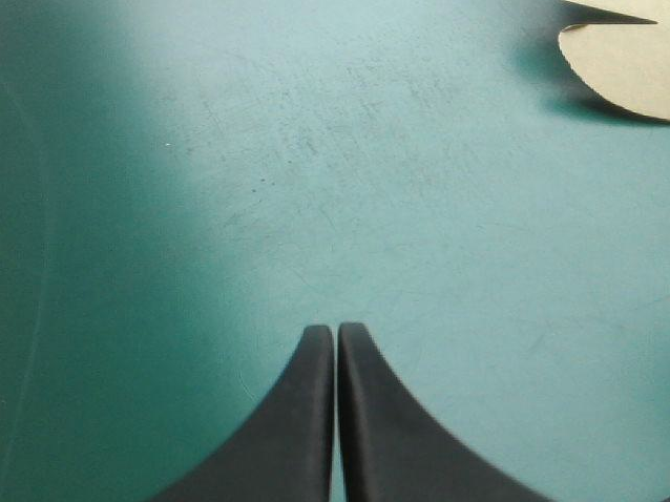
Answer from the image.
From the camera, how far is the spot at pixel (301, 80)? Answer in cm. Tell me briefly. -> Measured from the camera, the spot at pixel (301, 80) is 51.1 cm away.
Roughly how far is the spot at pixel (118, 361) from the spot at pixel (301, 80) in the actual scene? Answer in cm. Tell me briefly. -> distance from the spot at pixel (118, 361) to the spot at pixel (301, 80) is roughly 31.4 cm
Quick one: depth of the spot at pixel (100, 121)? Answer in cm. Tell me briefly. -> The estimated depth of the spot at pixel (100, 121) from the camera is 49.0 cm.
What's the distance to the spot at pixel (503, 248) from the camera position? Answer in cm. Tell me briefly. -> The spot at pixel (503, 248) has a depth from the camera of 38.1 cm.
